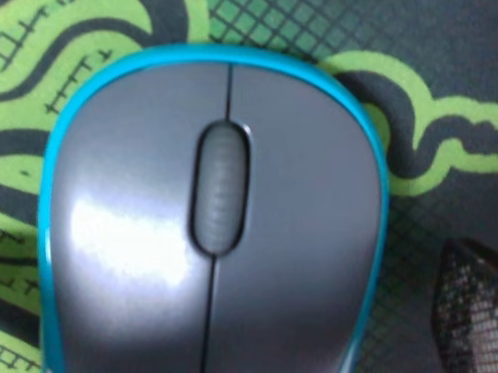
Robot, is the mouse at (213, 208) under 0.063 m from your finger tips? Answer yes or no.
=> Yes.
